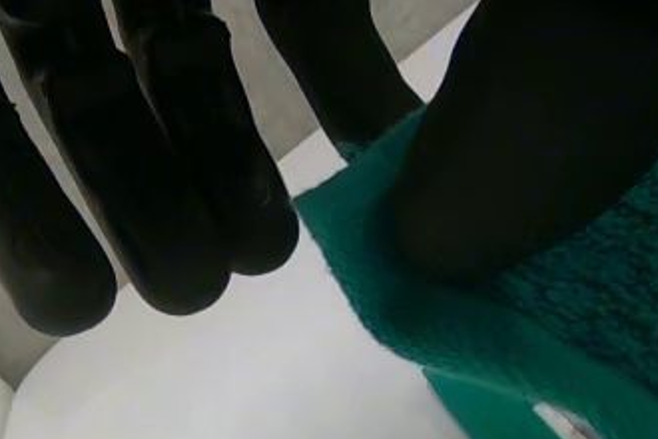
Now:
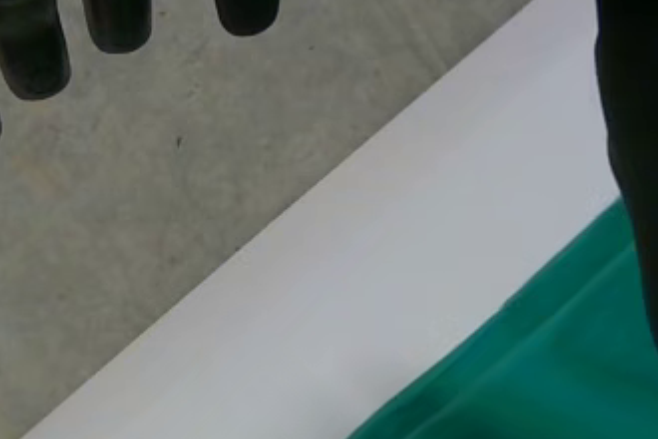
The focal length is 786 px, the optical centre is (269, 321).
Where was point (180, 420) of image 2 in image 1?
[281, 296]
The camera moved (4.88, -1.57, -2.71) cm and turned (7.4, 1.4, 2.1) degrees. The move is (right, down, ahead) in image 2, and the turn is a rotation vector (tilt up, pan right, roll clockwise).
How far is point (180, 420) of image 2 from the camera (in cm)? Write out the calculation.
In image 1: (281, 296)
Lens distortion: small
Without the rotation = (281, 296) rotated by (-7.4, -1.4, -2.1) degrees = (263, 398)
Parallax in x = 263 - 180 = 83 px
Pixels from centre = 263 - 269 = -6 px
Depth = (focal length * move right - pixels from centre * move ahead) / parallax = (786 * 4.88 - (-6) * (-2.71)) / 83 = (3835.68 - 16.26) / 83 = 3819.42 / 83 = 46.0 cm
